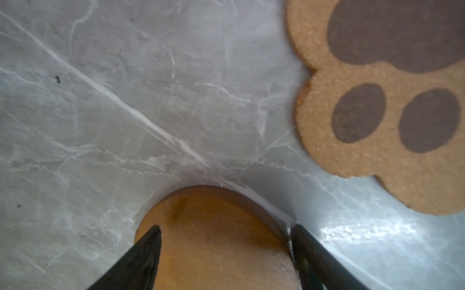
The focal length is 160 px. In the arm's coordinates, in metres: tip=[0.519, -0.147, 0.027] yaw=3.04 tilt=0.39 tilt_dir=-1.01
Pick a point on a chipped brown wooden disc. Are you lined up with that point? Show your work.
Chipped brown wooden disc: at (223, 251)
Where the gripper would land: (225, 236)
Gap right in the image ~ -0.001 m
Gap up in the image ~ -0.008 m
Image right, in the arm's axes = (cos(yaw), sin(yaw)) = (cos(3.04), sin(3.04)) = (-0.995, 0.101)
Image up, in the arm's axes = (-sin(yaw), cos(yaw)) = (-0.101, -0.995)
Move = gap right * image right + gap up * image up = -0.001 * (-0.995, 0.101) + (-0.008) * (-0.101, -0.995) = (0.002, 0.008) m
Target = tip + move = (0.519, -0.147) + (0.002, 0.008) = (0.521, -0.139) m
Length of the move = sqrt(0.002**2 + 0.008**2) = 0.008 m
Lined up (within 0.02 m)? 0.008 < 0.02, so yes
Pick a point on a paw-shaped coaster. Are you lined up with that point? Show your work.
Paw-shaped coaster: at (380, 122)
Where the gripper would land: (225, 236)
Gap right in the image ~ 0.069 m
Gap up in the image ~ 0.062 m
Image right, in the arm's axes = (cos(yaw), sin(yaw)) = (cos(3.04), sin(3.04)) = (-0.995, 0.101)
Image up, in the arm's axes = (-sin(yaw), cos(yaw)) = (-0.101, -0.995)
Move = gap right * image right + gap up * image up = 0.069 * (-0.995, 0.101) + 0.062 * (-0.101, -0.995) = (-0.075, -0.055) m
Target = tip + move = (0.519, -0.147) + (-0.075, -0.055) = (0.444, -0.202) m
Length of the move = sqrt((-0.075)**2 + (-0.055)**2) = 0.093 m
Lined up (within 0.02 m)? 0.093 >= 0.02, so no
